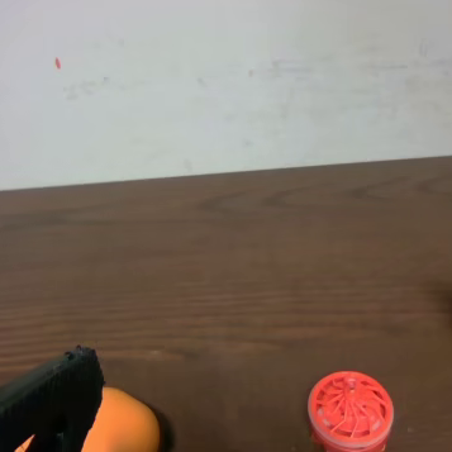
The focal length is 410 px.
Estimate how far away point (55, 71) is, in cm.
51.7
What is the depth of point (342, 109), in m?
0.586
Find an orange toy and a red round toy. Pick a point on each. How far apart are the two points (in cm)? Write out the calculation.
Orange toy: at (128, 424), depth ≈ 21.5 cm
Red round toy: at (352, 410), depth ≈ 24.5 cm
Gap in the image plane ≈ 12.3 cm
Depth gap = 24.5 − 21.5 = 3.0 cm
Straight-line distance = √(gap in the image plane² + depth gap²) = √(12.3² + 3.0²) = 12.7 cm
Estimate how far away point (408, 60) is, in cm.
56.2
